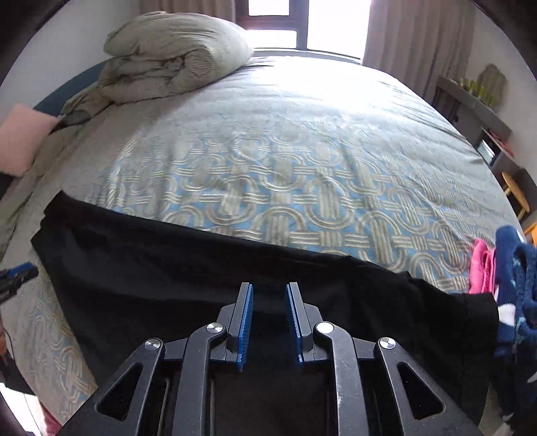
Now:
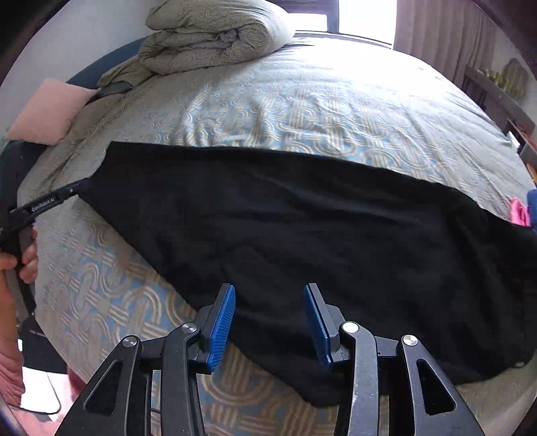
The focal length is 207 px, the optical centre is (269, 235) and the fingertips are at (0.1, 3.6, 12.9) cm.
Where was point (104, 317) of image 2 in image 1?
[50, 363]
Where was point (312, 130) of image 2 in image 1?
[213, 187]
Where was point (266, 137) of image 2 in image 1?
[164, 201]
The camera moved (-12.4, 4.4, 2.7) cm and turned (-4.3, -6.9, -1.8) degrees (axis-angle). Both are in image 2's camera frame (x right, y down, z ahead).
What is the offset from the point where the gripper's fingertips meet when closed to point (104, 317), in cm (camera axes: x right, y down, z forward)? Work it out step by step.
In image 1: (50, 363)
Lens distortion: too large to triangulate
Estimated depth ≈ 17.0 cm
Right of the camera ≈ -19.3 cm
Down from the camera ≈ 9.6 cm
From the fingertips = (right, down, depth) - fingertips = (-19.3, 9.6, 17.0) - (0.1, 3.6, 12.9) = (-19.4, 6.0, 4.1) cm
Would the fingertips close on that exact spot? no
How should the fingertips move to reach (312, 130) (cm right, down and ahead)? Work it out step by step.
In image 1: (213, 187)
Lens distortion: too large to triangulate
Estimated depth ≈ 27.6 cm
Right of the camera ≈ 6.4 cm
Down from the camera ≈ -15.7 cm
From the fingertips = (right, down, depth) - fingertips = (6.4, -15.7, 27.6) - (0.1, 3.6, 12.9) = (6.3, -19.3, 14.7) cm
Would the fingertips close on that exact spot? no
